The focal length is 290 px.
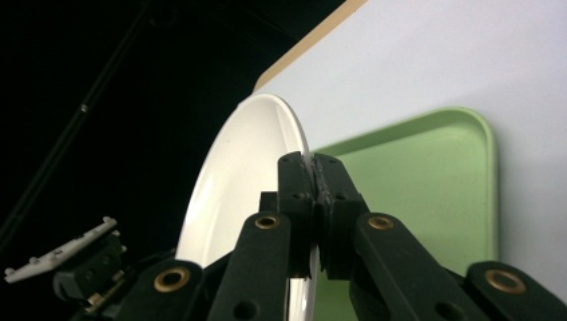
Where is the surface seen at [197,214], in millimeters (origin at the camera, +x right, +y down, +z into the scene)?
(-73, 47, 248)

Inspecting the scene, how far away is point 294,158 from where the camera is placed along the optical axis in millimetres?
115

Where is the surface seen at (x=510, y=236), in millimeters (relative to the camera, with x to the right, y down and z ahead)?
(110, 37, 140)

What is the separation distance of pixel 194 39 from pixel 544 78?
1.471 metres

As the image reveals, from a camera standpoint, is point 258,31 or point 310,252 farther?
point 258,31

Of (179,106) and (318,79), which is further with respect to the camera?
(179,106)

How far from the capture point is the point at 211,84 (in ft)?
4.819

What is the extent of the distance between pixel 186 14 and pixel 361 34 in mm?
1276

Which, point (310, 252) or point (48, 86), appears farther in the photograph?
point (48, 86)

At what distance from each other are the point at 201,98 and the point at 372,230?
1486 millimetres

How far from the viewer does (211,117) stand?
4.882 ft

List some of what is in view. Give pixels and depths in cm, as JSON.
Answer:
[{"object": "tray", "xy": [428, 174], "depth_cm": 18.9}]

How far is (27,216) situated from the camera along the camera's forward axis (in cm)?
119.8

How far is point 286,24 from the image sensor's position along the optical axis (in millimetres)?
1558

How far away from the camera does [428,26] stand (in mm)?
257

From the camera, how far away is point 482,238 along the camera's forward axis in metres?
0.147

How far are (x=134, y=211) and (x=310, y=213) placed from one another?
1492 millimetres

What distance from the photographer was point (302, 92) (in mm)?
424
